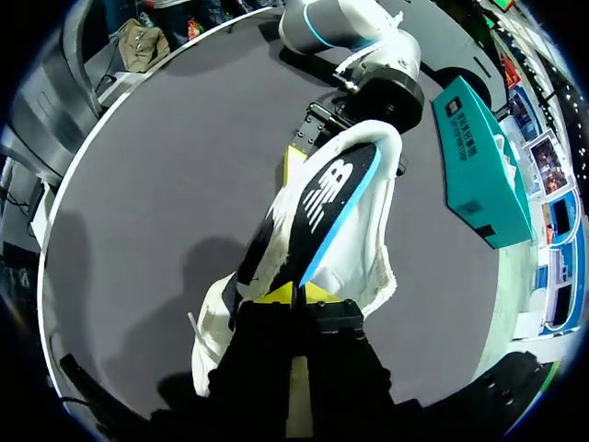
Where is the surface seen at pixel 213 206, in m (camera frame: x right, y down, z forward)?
(-0.090, -0.006, 0.193)

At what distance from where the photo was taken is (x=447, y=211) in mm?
288

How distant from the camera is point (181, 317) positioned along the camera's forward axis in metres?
0.151

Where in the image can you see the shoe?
(377, 267)

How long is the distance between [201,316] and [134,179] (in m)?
0.180

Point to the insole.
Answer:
(327, 203)

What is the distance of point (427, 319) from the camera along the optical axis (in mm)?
215

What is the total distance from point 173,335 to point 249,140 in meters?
0.243

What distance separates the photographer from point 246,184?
20.9cm

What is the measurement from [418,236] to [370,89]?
0.212 m

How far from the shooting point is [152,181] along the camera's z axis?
181mm

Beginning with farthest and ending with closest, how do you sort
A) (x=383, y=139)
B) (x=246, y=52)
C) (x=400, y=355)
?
1. (x=246, y=52)
2. (x=400, y=355)
3. (x=383, y=139)

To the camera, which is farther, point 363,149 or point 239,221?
point 239,221

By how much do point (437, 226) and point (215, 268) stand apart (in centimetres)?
33.0

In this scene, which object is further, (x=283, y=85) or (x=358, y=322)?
(x=283, y=85)

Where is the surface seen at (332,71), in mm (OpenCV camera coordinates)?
(68, -286, 318)

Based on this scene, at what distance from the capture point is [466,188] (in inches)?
9.95

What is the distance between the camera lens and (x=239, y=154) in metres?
0.217

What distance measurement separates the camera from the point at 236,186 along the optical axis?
0.206m
